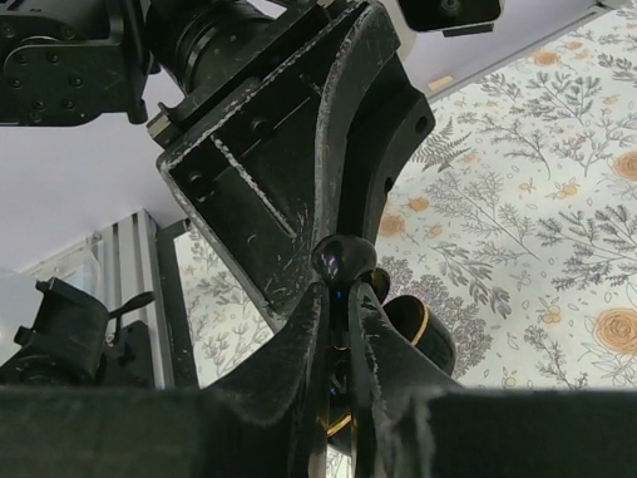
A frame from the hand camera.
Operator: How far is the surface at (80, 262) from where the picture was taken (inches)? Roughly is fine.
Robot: 28 in.
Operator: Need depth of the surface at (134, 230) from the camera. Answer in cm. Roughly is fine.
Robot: 73 cm.
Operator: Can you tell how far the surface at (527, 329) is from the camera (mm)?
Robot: 427 mm.
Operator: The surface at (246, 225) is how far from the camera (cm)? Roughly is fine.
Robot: 19 cm.
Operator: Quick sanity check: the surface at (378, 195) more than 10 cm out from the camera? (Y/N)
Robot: Y.
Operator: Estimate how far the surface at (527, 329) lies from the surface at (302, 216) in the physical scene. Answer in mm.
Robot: 311 mm.
